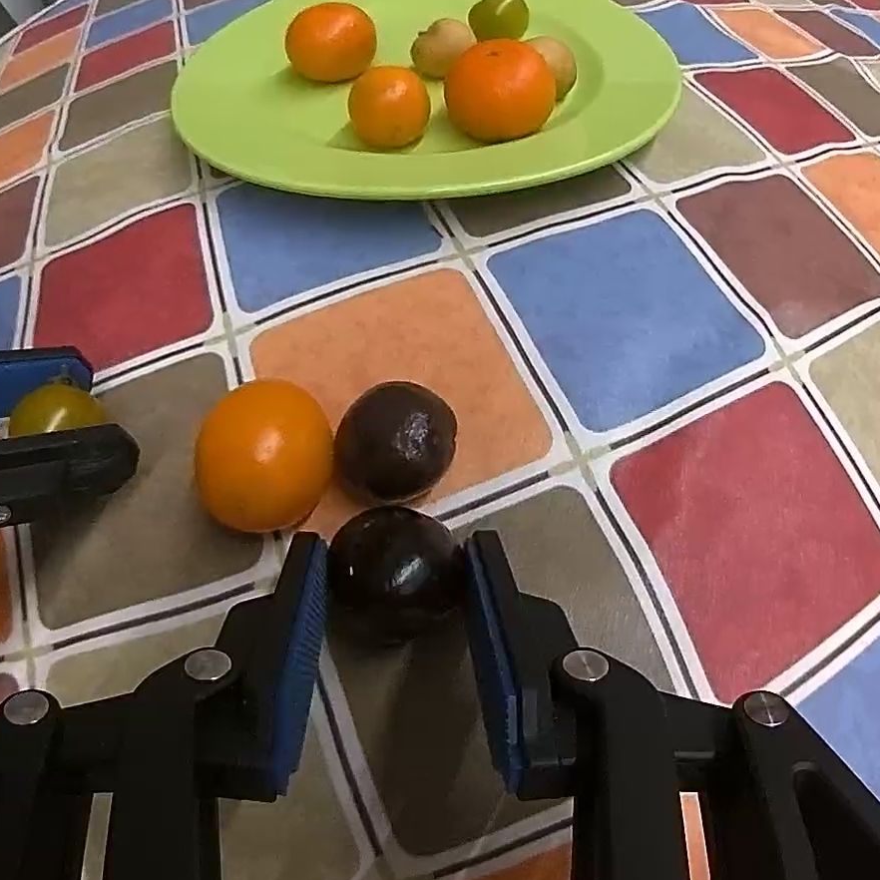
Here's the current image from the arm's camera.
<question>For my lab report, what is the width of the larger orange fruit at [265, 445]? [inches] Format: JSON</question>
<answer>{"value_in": 1.2}</answer>
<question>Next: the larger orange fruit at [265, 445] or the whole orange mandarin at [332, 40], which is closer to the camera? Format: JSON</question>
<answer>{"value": "larger orange fruit"}</answer>
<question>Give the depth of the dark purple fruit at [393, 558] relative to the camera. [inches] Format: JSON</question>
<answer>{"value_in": 4.3}</answer>
